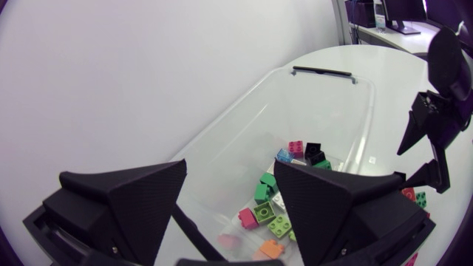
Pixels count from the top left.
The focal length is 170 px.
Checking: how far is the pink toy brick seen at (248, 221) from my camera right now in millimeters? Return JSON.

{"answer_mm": 239}

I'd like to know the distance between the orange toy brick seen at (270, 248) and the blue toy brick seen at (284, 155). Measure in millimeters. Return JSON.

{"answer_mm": 184}

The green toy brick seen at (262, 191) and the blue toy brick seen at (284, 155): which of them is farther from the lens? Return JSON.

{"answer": "blue toy brick"}

